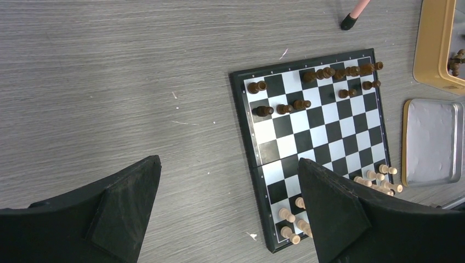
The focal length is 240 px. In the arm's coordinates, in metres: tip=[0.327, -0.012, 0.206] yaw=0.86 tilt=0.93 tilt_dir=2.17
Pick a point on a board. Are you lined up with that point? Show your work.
Board: at (332, 133)
Going straight down, the gripper lands at: (184, 147)
Offset right in the image ~ 0.243 m
Offset up in the image ~ 0.019 m
Image right, in the arm's axes = (cos(yaw), sin(yaw)) = (cos(0.86), sin(0.86)) = (0.652, 0.758)
Image up, in the arm's axes = (-sin(yaw), cos(yaw)) = (-0.758, 0.652)
Move = offset right * image right + offset up * image up = 0.243 * (0.652, 0.758) + 0.019 * (-0.758, 0.652) = (0.144, 0.197) m
Goal = tip + move = (0.327, -0.012) + (0.144, 0.197) = (0.471, 0.185) m
Length of the move = sqrt(0.144**2 + 0.197**2) = 0.244 m
Lined up (within 0.02 m)? 0.244 >= 0.02, so no
